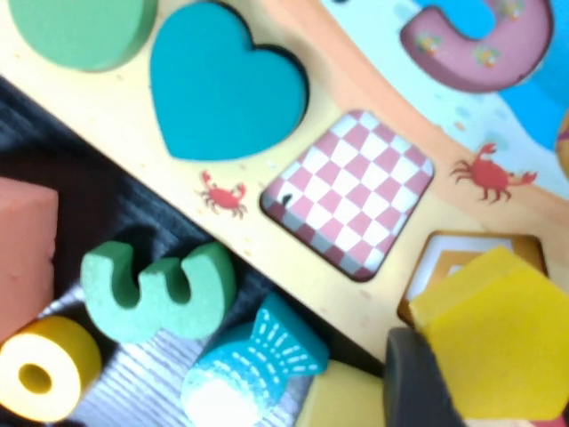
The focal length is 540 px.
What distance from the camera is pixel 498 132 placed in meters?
0.091

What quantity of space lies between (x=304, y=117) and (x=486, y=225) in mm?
38

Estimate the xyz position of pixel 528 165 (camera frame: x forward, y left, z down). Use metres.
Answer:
(0.092, -0.042, -0.009)

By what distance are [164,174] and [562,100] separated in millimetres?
69

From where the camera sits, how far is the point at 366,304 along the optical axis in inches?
4.18

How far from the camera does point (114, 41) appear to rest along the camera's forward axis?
0.089m

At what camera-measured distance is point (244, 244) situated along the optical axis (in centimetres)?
10.3

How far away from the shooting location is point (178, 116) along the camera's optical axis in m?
0.092

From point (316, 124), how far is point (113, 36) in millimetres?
37

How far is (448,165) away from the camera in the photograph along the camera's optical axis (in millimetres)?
94

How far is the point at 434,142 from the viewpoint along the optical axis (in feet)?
0.305

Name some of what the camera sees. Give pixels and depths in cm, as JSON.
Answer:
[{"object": "pale patterned floor", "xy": [444, 257], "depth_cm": 10.0}]

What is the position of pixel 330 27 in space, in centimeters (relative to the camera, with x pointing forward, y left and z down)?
(8.8, -0.9, -3.1)

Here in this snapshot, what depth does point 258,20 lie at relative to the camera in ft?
0.292

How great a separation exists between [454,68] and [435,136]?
11 millimetres
